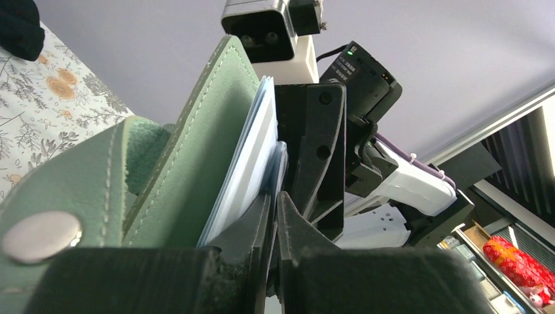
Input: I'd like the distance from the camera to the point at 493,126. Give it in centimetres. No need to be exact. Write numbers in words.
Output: Seventy-three centimetres.
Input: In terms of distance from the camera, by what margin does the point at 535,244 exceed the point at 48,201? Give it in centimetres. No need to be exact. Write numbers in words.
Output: Two hundred eighty-five centimetres.
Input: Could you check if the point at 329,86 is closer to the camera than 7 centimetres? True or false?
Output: False.
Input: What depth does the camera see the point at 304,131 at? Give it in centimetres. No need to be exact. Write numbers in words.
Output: Nineteen centimetres.
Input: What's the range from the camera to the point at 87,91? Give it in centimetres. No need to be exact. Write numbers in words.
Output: Forty-seven centimetres.
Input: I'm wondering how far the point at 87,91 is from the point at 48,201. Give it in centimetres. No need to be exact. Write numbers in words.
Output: Fifty-one centimetres.
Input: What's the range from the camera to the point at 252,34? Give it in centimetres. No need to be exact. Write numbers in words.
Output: Eighteen centimetres.
